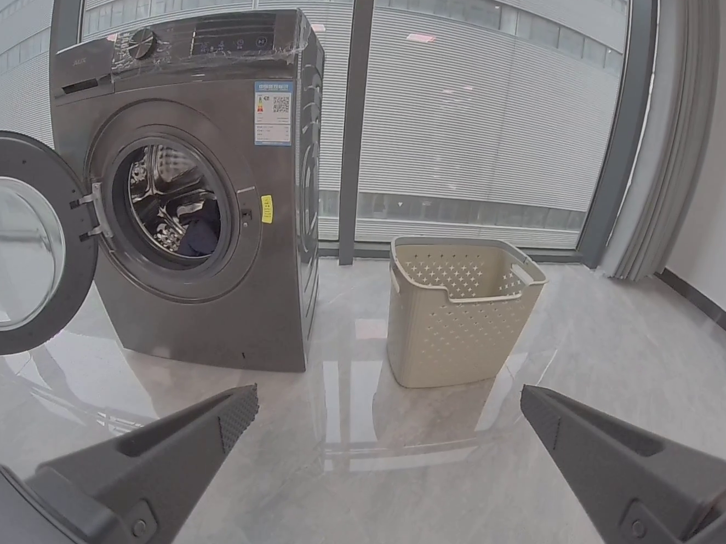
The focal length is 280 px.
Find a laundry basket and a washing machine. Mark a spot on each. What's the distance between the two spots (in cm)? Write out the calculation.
Laundry basket: at (458, 317), depth ≈ 61.7 cm
Washing machine: at (185, 295), depth ≈ 58.7 cm
Gap across the image ≈ 63.8 cm
Depth gap = 61.7 - 58.7 = 3.0 cm
Total distance = √(gap across the image² + depth gap²) = √(63.8² + 3.0²) = 63.9 cm
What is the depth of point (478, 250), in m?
0.836
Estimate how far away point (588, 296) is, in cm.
123.2
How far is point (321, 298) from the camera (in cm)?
106.1
